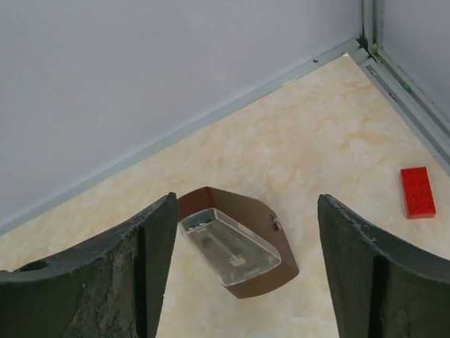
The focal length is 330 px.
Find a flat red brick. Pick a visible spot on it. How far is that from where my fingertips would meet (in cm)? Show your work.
Where the fingertips would meet: at (247, 201), depth ≈ 14.9 cm
Flat red brick: at (418, 192), depth ≈ 42.2 cm
Forward = object depth - fingertip depth = 42.2 - 14.9 = 27.3 cm
Right of the fingertips ≈ 21.1 cm
Down from the fingertips ≈ 2.6 cm
Total distance = sqrt(forward^2 + right^2 + down^2) = sqrt(27.3^2 + 21.1^2 + 2.6^2) = 34.6 cm
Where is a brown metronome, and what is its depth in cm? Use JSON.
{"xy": [237, 250], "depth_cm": 34.8}
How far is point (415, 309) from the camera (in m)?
0.060
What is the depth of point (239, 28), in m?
0.508
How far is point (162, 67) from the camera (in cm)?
51.3
